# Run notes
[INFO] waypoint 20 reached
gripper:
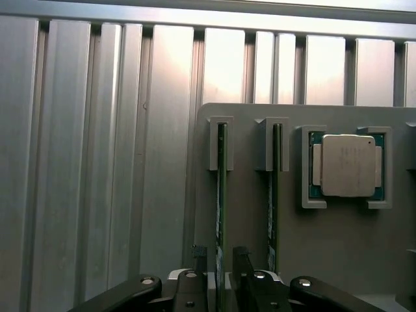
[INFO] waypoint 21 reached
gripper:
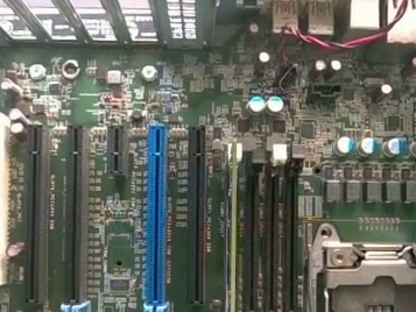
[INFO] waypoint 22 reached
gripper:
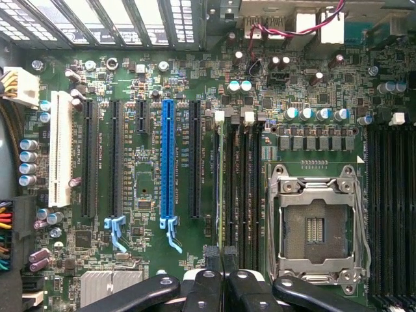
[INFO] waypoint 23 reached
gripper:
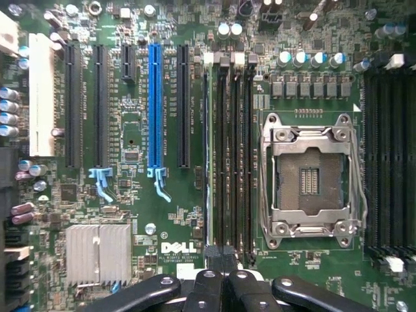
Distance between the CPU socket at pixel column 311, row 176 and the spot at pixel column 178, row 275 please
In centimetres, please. 12.7
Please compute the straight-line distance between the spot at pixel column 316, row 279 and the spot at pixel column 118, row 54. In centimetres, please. 23.4
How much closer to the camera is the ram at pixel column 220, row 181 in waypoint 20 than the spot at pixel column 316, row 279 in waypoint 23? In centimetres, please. 3.2
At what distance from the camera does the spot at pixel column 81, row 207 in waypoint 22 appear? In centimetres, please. 19.5
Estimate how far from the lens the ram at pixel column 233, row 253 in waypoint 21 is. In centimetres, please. 23.0
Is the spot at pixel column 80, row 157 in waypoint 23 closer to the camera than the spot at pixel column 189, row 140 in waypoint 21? Yes.
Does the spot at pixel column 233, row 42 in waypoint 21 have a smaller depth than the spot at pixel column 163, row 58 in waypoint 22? No.
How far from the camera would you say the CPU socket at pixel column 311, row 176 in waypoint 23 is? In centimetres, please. 19.7
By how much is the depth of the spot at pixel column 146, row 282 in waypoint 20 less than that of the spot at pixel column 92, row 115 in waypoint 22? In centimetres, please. 10.8
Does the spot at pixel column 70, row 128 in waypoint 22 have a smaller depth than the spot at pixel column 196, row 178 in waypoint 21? Yes.
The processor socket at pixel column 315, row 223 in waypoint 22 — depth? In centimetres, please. 20.4
